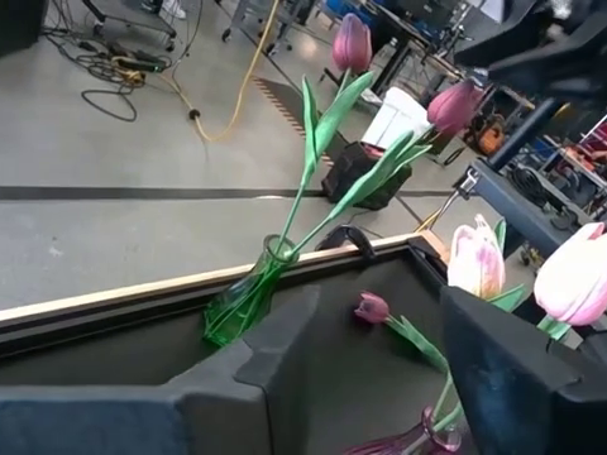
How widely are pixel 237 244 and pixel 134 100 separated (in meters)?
1.121

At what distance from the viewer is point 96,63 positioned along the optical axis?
244.9 cm

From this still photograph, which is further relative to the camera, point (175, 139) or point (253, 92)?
point (253, 92)

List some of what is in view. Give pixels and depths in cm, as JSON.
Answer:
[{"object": "green vase", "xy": [248, 297], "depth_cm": 41.1}]

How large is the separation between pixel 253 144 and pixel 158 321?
7.663ft

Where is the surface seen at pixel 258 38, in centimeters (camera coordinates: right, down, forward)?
(-46.5, -200.4, 441.7)

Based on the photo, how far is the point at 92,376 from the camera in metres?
0.354

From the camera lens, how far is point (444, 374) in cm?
56.8

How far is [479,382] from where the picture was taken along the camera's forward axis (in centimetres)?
7.8

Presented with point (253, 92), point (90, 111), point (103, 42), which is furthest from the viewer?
point (253, 92)

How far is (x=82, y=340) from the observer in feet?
1.219

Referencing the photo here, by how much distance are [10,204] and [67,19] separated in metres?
1.706

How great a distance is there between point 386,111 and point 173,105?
5.048 ft

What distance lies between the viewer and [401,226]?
2869 millimetres

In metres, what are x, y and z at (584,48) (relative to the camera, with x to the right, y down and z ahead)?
(0.176, -0.112, 0.238)

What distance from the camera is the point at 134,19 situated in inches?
112.88

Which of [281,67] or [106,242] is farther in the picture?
[281,67]

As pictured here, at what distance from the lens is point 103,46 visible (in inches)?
103.53
